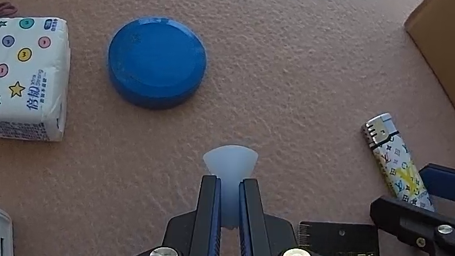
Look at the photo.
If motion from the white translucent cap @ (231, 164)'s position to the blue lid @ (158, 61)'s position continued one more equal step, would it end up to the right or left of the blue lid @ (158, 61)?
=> Left
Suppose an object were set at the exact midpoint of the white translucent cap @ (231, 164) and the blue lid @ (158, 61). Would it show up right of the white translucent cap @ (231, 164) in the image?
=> No
